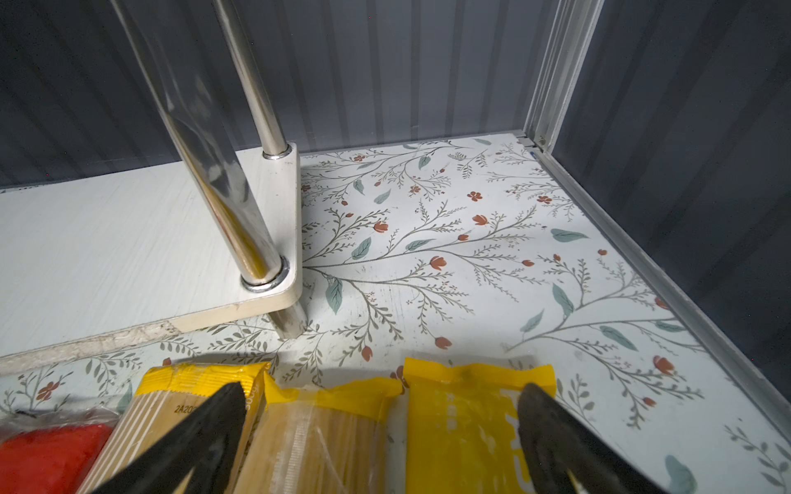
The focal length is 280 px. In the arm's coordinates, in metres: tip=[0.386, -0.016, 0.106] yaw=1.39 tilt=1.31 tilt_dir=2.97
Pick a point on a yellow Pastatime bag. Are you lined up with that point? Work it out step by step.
Yellow Pastatime bag: at (465, 455)
Where the gripper would land if it went straight down: (387, 463)
Error right in the picture: about 0.041 m
Error up in the picture: about -0.001 m
Picture right, in the arm's axes = (cos(yaw), sin(yaw)) = (cos(1.39), sin(1.39)) = (0.180, 0.984)
Picture up, in the arm's axes = (-sin(yaw), cos(yaw)) = (-0.984, 0.180)
Move = error right * picture right + error up * picture up = 0.041 * (0.180, 0.984) + (-0.001) * (-0.984, 0.180) = (0.008, 0.040) m
Target = tip + move = (0.386, -0.016) + (0.008, 0.040) = (0.394, 0.024) m
Distance to move = sqrt(0.008^2 + 0.040^2) = 0.041 m
Lined up (within 0.02 m)? 0.041 >= 0.02, so no
